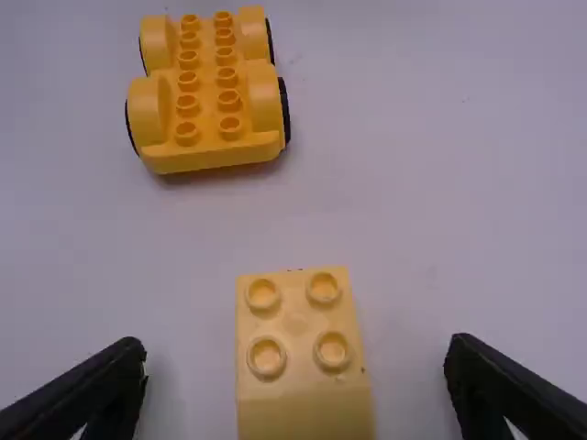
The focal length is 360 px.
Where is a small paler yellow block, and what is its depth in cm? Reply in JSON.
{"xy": [303, 376], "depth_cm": 8.7}
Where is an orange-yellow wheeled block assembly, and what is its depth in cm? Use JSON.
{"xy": [208, 107], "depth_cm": 14.2}
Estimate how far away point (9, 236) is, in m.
0.137
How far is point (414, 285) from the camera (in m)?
0.123
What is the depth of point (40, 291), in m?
0.124
